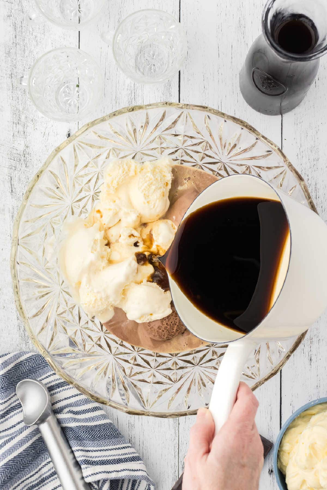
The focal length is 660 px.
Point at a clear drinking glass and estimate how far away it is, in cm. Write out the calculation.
Location: (63, 83)
Edge pixels: (18, 85), (103, 83)
Apparent size = sqrt((103 - 18)**2 + (85 - 83)**2) = 85 px
Real size ~ 10.0 cm
Distance from the camera = focal length * real size / apparent size = 660 * 10.0 / 85 = 77.6 cm
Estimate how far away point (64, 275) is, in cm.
68.7
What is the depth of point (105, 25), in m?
0.76
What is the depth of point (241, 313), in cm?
57.5
